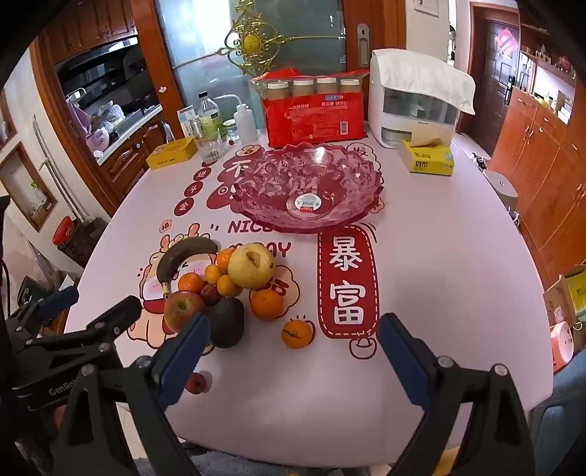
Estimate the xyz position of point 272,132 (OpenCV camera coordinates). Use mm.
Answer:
(-59, -333, 560)

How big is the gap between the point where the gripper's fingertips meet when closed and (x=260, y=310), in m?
0.18

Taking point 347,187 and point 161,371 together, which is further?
point 347,187

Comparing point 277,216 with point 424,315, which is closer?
point 424,315

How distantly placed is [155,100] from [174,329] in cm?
227.4

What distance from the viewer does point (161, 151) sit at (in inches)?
25.03

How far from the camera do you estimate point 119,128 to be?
1.08m

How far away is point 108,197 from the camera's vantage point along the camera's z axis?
1.02m

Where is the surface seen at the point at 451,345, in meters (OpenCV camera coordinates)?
(0.239, 0.142, 0.258)

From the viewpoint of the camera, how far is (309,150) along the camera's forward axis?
1.548 feet

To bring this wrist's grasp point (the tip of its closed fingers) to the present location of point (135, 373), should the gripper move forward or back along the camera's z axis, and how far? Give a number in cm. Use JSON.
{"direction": "back", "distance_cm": 6.7}

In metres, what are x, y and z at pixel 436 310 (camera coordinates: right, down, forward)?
(0.226, 0.092, 0.294)

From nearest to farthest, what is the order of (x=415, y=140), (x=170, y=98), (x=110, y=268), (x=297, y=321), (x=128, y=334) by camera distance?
(x=297, y=321) → (x=128, y=334) → (x=110, y=268) → (x=415, y=140) → (x=170, y=98)

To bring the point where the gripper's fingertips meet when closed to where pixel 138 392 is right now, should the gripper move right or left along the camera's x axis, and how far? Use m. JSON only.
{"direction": "left", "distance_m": 0.057}

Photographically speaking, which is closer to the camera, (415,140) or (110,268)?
(110,268)

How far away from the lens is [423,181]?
1.536ft

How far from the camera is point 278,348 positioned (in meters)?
0.29

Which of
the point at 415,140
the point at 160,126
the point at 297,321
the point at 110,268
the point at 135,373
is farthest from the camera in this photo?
the point at 160,126

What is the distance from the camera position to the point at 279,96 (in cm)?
47.8

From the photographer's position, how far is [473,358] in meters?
0.24

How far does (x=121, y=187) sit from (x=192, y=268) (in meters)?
1.38

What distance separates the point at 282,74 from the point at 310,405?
2.326 feet

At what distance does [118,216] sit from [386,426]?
32.15 inches

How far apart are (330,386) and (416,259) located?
0.830ft

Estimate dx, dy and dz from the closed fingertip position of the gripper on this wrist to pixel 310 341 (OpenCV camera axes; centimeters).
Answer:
(2.2, 8.9, 16.6)

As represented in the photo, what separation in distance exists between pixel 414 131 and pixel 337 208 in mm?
302

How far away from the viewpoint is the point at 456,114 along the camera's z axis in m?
0.42
